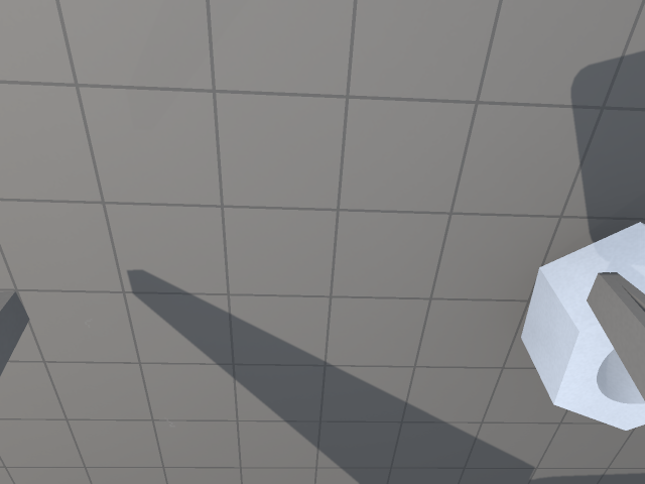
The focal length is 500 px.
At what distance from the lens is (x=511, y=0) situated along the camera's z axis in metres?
0.081

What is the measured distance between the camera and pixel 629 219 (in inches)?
4.19

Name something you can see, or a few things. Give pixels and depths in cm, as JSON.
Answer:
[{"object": "nut", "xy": [578, 335], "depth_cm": 9.7}]

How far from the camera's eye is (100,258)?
108mm

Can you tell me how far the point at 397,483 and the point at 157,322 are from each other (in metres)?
0.098

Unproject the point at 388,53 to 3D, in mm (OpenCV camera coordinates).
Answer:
(11, -32, 85)

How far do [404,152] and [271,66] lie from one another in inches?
1.16

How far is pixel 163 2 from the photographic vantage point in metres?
0.080

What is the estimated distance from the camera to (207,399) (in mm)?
136

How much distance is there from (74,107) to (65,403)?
3.39 inches

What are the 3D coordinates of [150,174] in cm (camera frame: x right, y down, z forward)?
(-3.3, -1.3, 9.7)

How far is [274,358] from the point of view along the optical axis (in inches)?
5.03

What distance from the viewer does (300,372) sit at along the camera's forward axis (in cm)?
13.1

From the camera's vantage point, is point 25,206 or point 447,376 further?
point 447,376

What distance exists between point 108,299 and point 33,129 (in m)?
0.041

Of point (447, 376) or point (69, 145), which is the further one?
point (447, 376)

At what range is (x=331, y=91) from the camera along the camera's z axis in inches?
3.50
